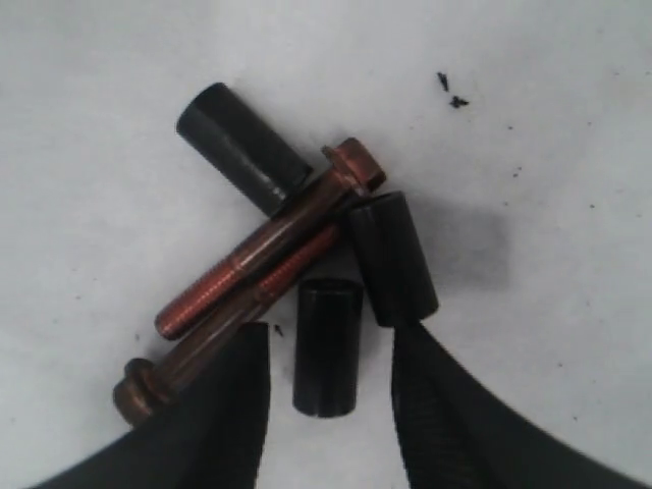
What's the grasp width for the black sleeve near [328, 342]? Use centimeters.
1.7 cm.
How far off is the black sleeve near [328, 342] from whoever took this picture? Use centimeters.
13.1 cm.
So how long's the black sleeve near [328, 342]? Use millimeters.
36 mm.
